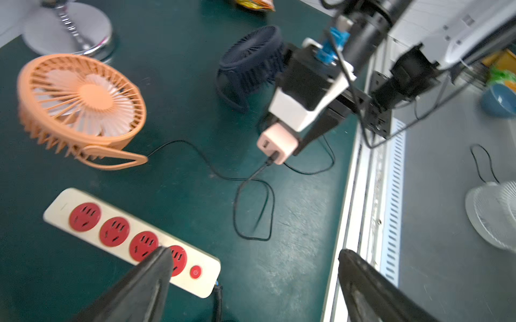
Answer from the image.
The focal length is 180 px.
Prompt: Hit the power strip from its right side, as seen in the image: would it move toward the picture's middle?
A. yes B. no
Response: B

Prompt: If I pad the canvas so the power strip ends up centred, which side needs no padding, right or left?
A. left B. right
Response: B

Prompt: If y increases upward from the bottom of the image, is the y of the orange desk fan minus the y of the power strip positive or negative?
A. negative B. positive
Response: B

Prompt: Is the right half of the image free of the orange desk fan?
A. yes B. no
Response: A

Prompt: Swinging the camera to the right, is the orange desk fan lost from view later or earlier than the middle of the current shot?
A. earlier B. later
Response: A

